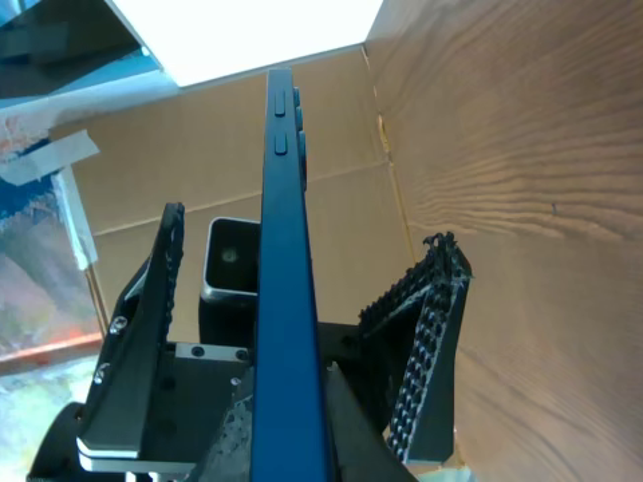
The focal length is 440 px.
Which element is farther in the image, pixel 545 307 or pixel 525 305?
pixel 525 305

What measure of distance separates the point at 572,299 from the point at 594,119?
152 mm

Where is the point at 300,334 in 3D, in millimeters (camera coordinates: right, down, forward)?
(-4, 16, 73)

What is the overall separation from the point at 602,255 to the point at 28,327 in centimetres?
86.7

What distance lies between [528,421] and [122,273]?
2.171 feet

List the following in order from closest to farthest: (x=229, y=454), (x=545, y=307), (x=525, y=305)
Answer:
(x=229, y=454) < (x=545, y=307) < (x=525, y=305)

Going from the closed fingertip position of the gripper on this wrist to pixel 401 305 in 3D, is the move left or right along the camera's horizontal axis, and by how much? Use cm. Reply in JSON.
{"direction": "right", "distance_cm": 3.9}

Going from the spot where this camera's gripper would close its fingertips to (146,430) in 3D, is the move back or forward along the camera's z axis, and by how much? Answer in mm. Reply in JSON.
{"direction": "forward", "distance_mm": 29}

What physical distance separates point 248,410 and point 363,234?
2.455 ft

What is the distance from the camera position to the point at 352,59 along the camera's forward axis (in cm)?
79.6

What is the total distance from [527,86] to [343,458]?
0.379 metres

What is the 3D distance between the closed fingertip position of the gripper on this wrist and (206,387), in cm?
8.8

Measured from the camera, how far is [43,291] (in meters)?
0.751

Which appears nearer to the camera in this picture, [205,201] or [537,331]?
[537,331]

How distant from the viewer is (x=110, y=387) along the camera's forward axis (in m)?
0.118

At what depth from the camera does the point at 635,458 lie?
356 millimetres

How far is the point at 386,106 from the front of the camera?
756 millimetres

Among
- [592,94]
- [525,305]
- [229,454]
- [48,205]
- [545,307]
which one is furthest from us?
[48,205]

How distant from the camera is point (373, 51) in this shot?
0.750 meters

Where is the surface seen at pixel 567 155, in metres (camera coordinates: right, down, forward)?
(0.182, -0.064, 0.341)

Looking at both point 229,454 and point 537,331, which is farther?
point 537,331

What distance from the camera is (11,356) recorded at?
29.67 inches

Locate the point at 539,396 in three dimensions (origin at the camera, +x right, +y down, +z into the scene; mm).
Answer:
(228, 165, 480)

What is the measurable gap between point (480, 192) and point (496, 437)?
0.364m

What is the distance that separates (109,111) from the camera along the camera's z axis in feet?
2.436

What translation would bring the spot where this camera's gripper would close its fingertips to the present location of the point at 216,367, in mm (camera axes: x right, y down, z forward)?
(-35, 19, 84)

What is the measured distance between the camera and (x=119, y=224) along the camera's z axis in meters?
0.757
